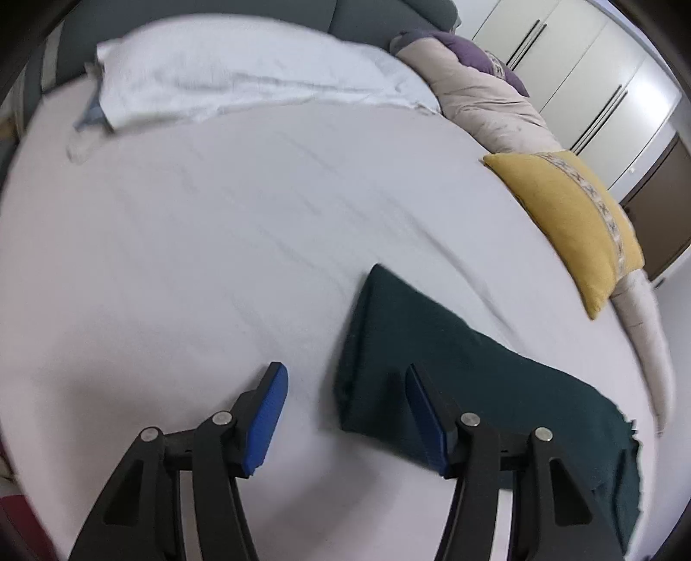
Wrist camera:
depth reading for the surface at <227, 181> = 17.3cm
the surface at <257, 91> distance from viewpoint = 27.7cm
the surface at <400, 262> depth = 19.0cm
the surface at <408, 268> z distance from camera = 19.0cm
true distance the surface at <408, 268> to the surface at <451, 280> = 4.2cm
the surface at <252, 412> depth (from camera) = 7.9cm
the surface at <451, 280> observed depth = 20.3cm
